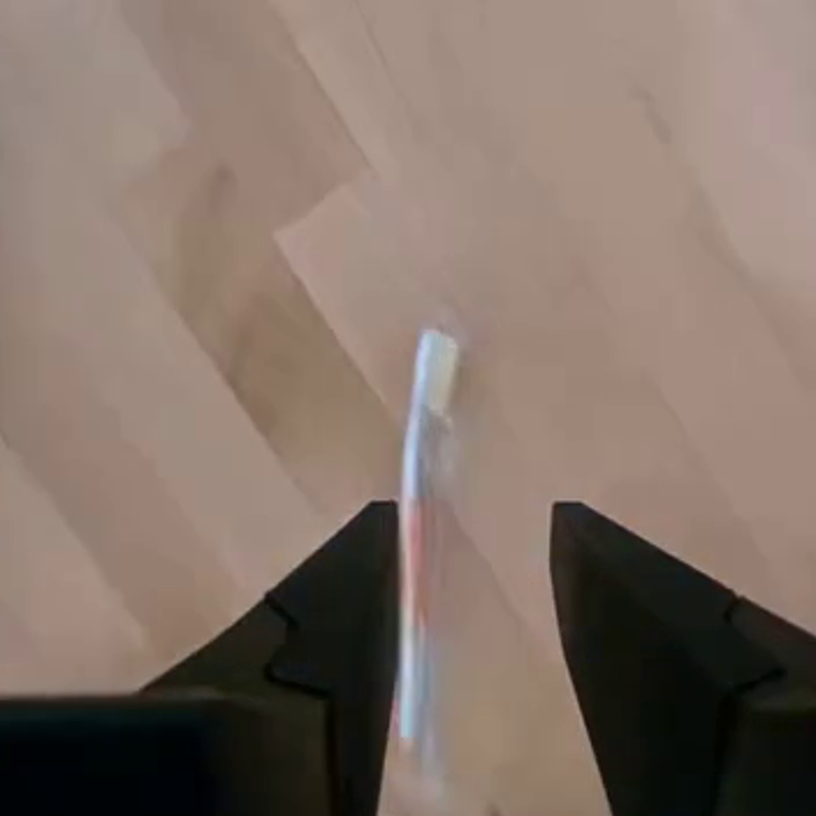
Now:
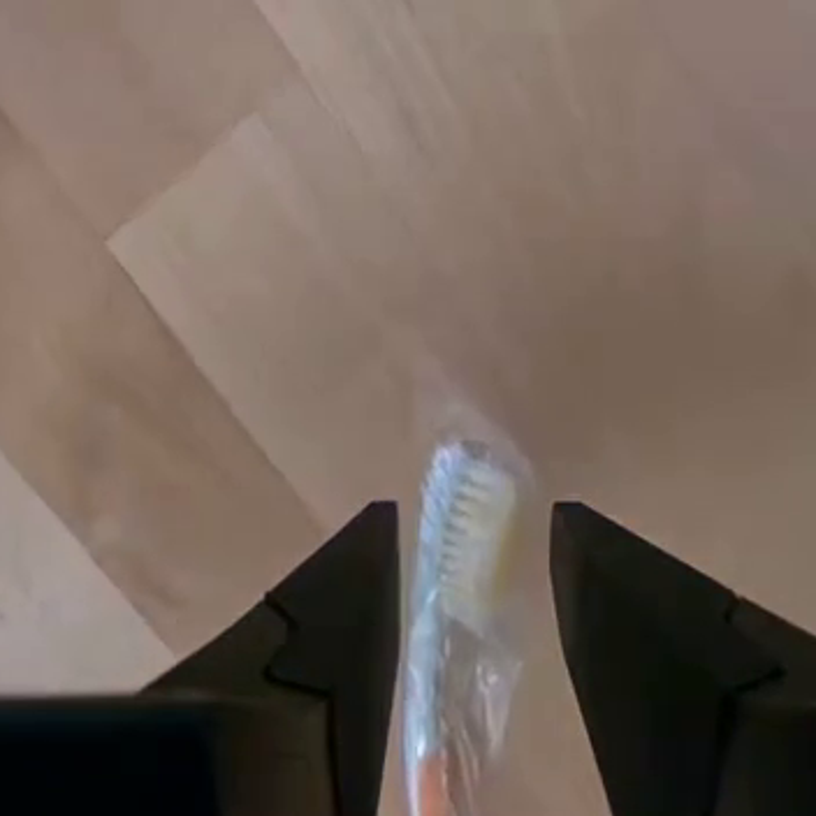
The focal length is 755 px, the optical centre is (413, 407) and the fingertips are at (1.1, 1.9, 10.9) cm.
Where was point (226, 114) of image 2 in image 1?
[334, 179]
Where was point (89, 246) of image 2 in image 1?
[264, 236]
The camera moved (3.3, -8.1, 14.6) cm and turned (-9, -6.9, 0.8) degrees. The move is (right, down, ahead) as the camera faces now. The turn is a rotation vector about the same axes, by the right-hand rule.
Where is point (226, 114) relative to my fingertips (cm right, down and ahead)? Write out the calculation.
Same point in image 1: (334, 179)
Lens distortion: small
Corrected for the turn = (334, 179) rotated by (9, 6.9, -0.8) degrees = (419, 44)
Parallax in x = 419 - 226 = 193 px
Pixels from centre = 419 - 413 = 6 px
Depth = (focal length * move right - pixels from centre * move ahead) / parallax = (755 * 3.3 - 6 * 14.6) / 193 = (2491.5 - 87.6) / 193 = 2403.9 / 193 = 12.5 cm
Right of the camera = (x - centre x) * depth / focal length = (226 - 413) * 12.5 / 755 = -3.1 cm
Down from the camera = (y - centre y) * depth / focal length = (114 - 407) * 12.5 / 755 = -4.9 cm
From the fingertips = (right, down, depth) - fingertips = (-3.1, -4.9, 12.5) - (1.1, 1.9, 10.9) = (-4.2, -6.8, 1.6) cm
If I closed now, would that point be between the fingertips? no
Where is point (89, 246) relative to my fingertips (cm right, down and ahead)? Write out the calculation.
Same point in image 1: (264, 236)
Lens distortion: small
Corrected for the turn = (264, 236) rotated by (9, 6.9, -0.8) degrees = (349, 111)
Parallax in x = 349 - 89 = 260 px
Pixels from centre = 349 - 413 = -64 px
Depth = (focal length * move right - pixels from centre * move ahead) / parallax = (755 * 3.3 - (-64) * 14.6) / 260 = (2491.5 - (-934.4)) / 260 = 3425.9 / 260 = 13.2 cm
Right of the camera = (x - centre x) * depth / focal length = (89 - 413) * 13.2 / 755 = -5.7 cm
Down from the camera = (y - centre y) * depth / focal length = (246 - 407) * 13.2 / 755 = -2.8 cm
From the fingertips = (right, down, depth) - fingertips = (-5.7, -2.8, 13.2) - (1.1, 1.9, 10.9) = (-6.8, -4.7, 2.3) cm
If I closed now, would that point be between the fingertips? no
